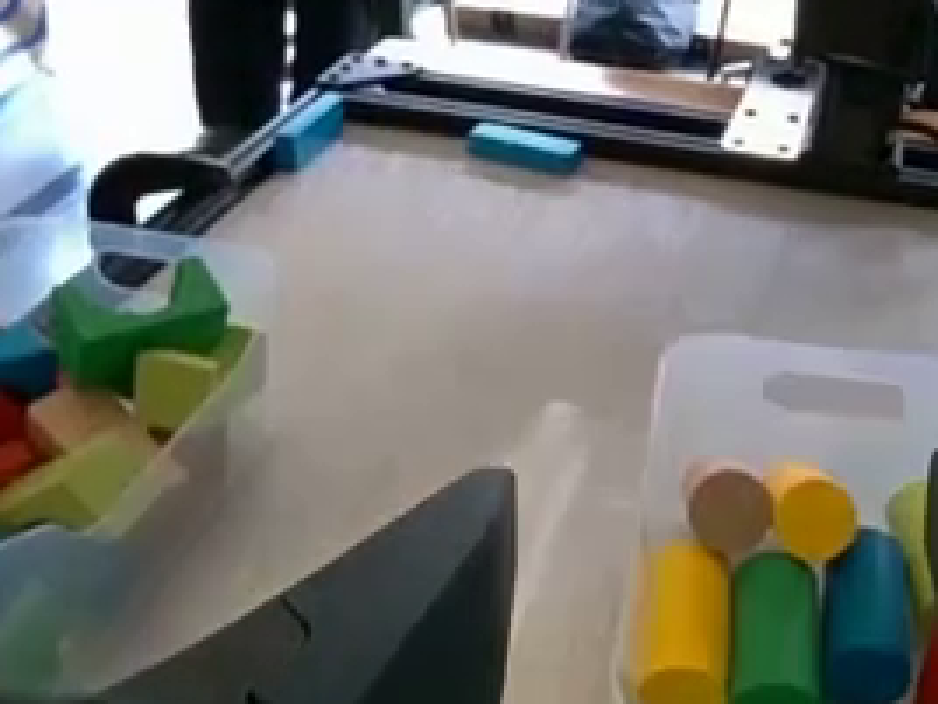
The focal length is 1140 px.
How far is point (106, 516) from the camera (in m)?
0.390
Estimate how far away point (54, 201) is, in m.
2.578
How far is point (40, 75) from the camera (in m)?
3.106
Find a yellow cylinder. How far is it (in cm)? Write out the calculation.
Pixel: (813, 499)
Edge pixels: (807, 466), (822, 563)
Size in the image = sqrt((822 - 807)^2 + (563 - 466)^2) = 98 px
Actual size ≈ 3.4 cm
Distance from the camera = focal length * actual size / size in the image = 1140 * 3.4 / 98 = 39.6 cm
